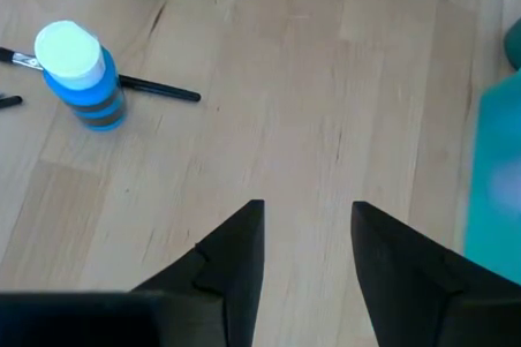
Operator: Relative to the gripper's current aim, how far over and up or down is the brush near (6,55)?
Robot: 19.0 centimeters left, then 3.0 centimeters up
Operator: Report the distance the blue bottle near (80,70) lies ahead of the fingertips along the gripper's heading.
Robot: approx. 7.5 centimeters
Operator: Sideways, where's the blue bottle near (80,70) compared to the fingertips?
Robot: 10.0 centimeters left
